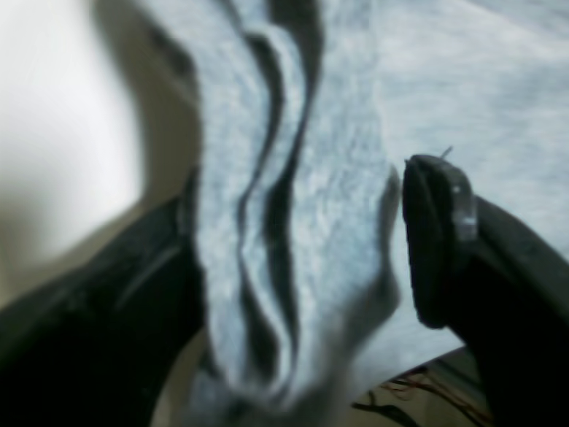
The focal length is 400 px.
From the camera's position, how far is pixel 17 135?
9.9 centimetres

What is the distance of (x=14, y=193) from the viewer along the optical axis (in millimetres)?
100

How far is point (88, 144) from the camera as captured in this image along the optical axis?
0.342 ft

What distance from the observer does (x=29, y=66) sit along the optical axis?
0.322 feet

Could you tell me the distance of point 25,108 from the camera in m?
0.099

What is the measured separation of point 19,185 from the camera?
0.330ft

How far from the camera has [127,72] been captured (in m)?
0.103

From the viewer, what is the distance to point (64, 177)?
0.339 feet
